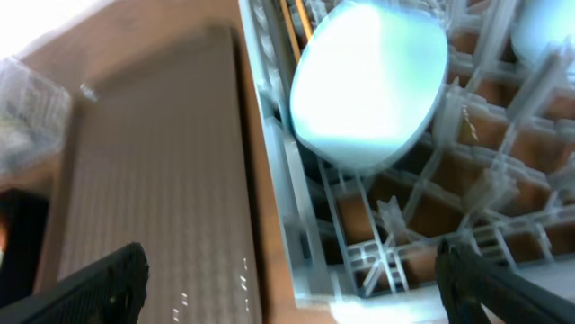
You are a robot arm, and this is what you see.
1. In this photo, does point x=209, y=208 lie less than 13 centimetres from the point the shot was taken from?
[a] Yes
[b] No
b
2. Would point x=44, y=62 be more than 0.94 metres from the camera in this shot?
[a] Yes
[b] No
b
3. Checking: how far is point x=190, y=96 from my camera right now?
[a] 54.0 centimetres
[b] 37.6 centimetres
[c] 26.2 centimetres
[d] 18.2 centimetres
b
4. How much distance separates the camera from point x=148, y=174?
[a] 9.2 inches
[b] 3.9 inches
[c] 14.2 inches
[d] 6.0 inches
c
